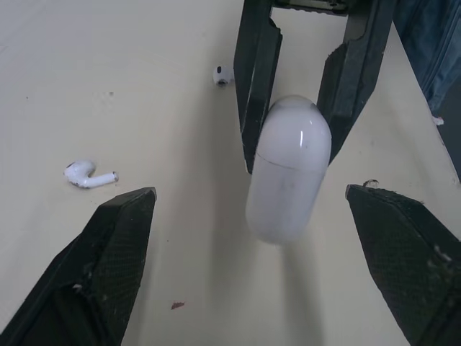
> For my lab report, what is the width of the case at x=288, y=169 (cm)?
2.0cm
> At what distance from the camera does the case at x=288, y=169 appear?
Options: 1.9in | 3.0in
3.0in
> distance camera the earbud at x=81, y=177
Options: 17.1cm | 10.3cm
17.1cm
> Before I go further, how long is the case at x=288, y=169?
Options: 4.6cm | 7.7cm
4.6cm
